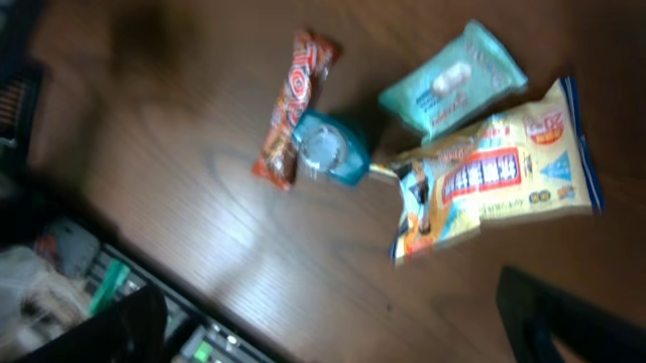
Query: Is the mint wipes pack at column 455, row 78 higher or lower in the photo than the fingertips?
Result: The mint wipes pack at column 455, row 78 is higher in the photo.
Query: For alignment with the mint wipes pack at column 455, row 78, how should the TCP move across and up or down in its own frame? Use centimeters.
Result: Shift 13.4 centimeters right and 2.8 centimeters up.
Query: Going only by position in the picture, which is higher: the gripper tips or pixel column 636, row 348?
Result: The gripper tips are higher in the picture.
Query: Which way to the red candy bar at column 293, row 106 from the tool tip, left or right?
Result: I'd say left.
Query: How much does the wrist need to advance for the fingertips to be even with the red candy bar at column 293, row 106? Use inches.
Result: Approx. 11.7 inches.
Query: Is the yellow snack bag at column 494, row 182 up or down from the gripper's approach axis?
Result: Move the gripper down.
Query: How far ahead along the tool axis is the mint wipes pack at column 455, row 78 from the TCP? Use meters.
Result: Close to 0.269 meters.
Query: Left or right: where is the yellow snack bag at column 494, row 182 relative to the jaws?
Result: Right, no doubt.
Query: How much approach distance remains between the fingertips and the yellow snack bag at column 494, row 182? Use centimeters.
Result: Around 22.9 centimeters forward.
